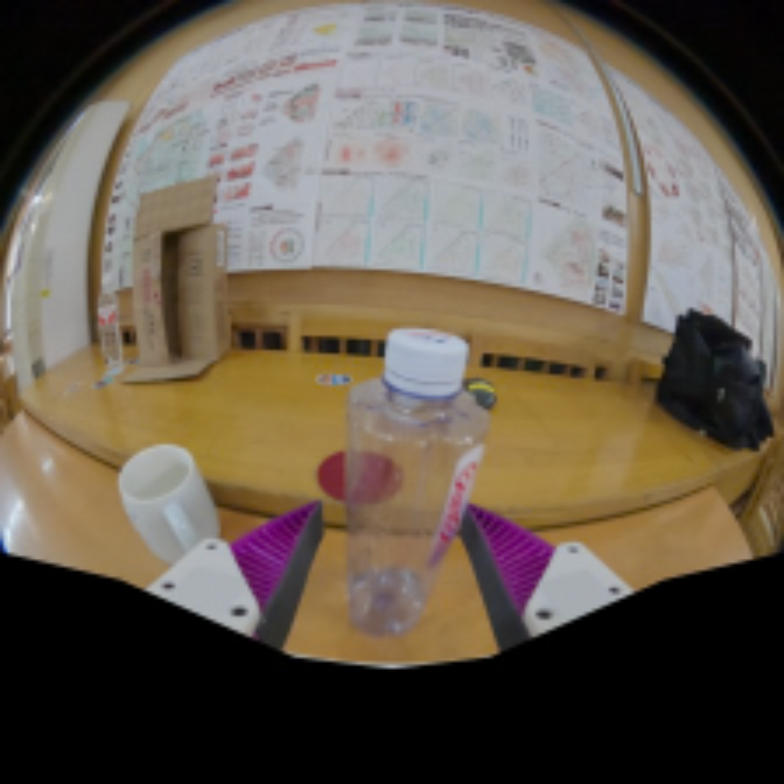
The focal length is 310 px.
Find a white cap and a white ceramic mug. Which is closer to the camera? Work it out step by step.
White cap: at (421, 362), depth ≈ 11.2 cm
White ceramic mug: at (176, 498), depth ≈ 18.3 cm
Comparison: 11.2 < 18.3
Closer: white cap
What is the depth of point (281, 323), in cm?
72.9
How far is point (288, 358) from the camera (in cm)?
63.8
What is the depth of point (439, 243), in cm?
61.9
